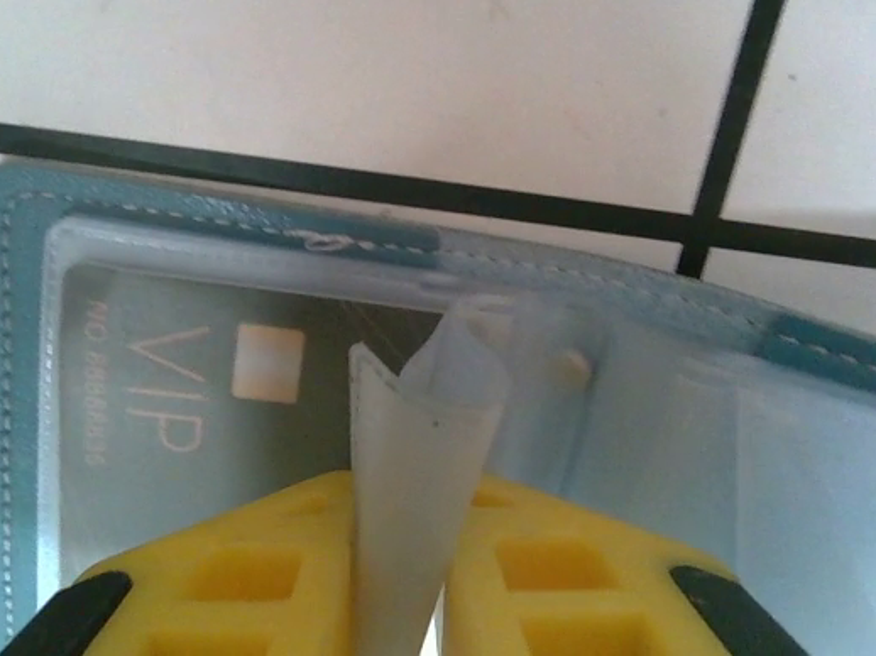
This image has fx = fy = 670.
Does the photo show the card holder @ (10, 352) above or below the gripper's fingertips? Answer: Above
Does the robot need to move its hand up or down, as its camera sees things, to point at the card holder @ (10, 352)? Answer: Up
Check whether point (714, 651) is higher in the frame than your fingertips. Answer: No
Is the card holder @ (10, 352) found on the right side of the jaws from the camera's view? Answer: No
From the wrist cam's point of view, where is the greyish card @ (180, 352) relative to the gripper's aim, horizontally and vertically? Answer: Left 2.9 cm, then up 2.1 cm
